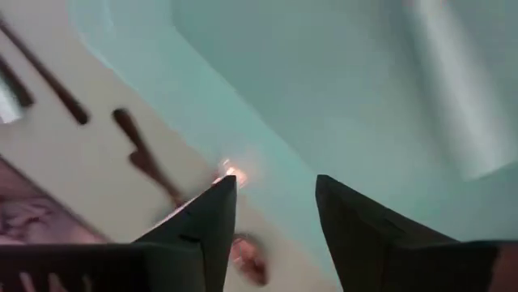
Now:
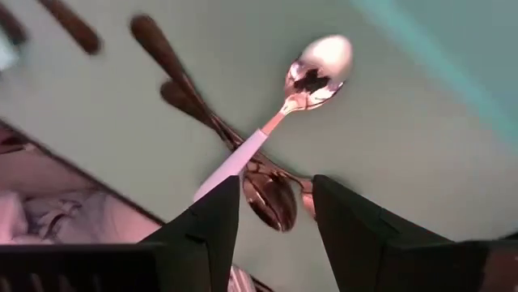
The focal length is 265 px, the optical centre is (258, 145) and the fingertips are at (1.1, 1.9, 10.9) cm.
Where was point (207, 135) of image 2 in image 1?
[158, 191]
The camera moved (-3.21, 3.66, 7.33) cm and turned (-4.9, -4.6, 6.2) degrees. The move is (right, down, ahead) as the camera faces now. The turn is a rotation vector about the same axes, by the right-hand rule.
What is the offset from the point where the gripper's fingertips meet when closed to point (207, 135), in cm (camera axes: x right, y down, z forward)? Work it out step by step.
In image 1: (158, 191)
Lens distortion: small
With the camera's turn undone = (158, 191) rotated by (4.9, 4.6, -6.2) degrees = (187, 176)
Parallax in y = 176 - 135 = 41 px
Pixels from centre = 176 - 145 = 31 px
Depth = (focal length · move down - pixels from centre · move ahead) / parallax = (265 · 3.66 - 31 · 7.33) / 41 = (969.9 - 227.23) / 41 = 742.67 / 41 = 18.1 cm
Right of the camera = (x - centre x) · depth / focal length = (207 - 258) · 18.1 / 265 = -3.5 cm
Down from the camera = (y - centre y) · depth / focal length = (135 - 145) · 18.1 / 265 = -0.7 cm
From the fingertips = (right, down, depth) - fingertips = (-3.5, -0.7, 18.1) - (1.1, 1.9, 10.9) = (-4.6, -2.6, 7.2) cm
Between the fingers? no
